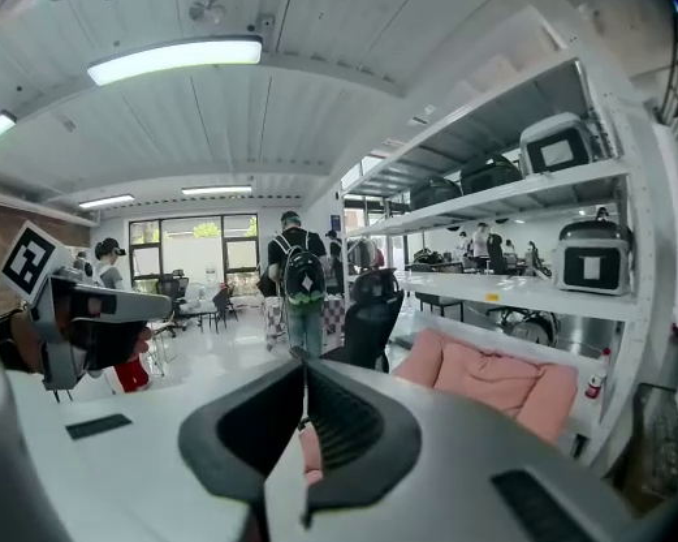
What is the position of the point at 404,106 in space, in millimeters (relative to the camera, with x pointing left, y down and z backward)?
(-700, -1620, -1609)

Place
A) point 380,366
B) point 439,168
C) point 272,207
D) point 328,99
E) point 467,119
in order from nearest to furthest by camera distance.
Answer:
point 467,119 → point 380,366 → point 439,168 → point 328,99 → point 272,207

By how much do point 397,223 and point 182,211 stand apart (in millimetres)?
5155

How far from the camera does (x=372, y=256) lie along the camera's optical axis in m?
5.60

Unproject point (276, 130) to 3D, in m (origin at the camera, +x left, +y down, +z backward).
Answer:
(0.750, -1.807, -2.119)

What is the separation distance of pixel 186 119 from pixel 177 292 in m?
3.22

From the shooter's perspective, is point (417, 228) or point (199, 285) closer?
point (417, 228)

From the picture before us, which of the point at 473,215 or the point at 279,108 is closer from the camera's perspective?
the point at 473,215

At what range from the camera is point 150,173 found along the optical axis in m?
2.05

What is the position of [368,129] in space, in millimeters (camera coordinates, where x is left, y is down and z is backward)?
(-417, -1738, -2146)

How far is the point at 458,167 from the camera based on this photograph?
1.35 m

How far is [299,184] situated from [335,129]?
1970mm

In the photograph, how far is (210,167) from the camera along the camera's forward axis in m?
2.47

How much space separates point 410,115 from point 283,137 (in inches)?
64.64

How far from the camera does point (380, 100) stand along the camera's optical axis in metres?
1.78

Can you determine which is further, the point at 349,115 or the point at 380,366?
the point at 349,115

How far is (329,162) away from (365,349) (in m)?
3.21

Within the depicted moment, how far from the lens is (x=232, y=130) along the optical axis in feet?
6.26

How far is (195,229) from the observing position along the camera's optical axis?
410.5 cm

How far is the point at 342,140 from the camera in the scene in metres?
2.54

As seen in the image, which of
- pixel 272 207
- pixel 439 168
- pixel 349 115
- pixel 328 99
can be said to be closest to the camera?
pixel 439 168

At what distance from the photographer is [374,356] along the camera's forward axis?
107.8 centimetres

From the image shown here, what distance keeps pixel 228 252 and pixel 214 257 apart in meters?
0.40
